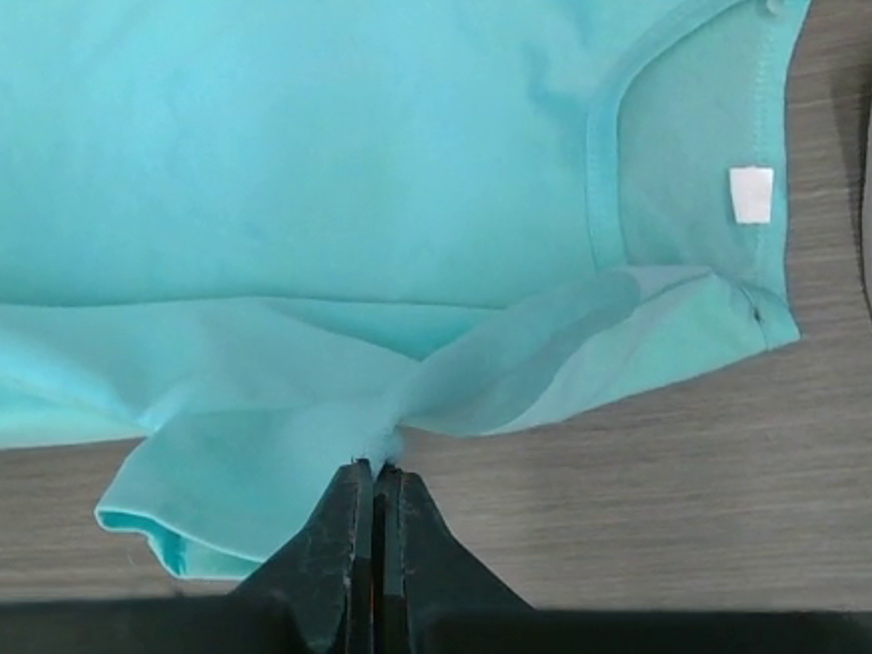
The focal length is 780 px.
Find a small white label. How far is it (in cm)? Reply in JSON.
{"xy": [751, 182], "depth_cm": 34.0}
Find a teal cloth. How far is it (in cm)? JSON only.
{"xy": [264, 198], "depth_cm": 38.8}
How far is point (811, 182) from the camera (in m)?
0.335
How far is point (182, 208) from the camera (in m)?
0.398
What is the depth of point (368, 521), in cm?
11.6
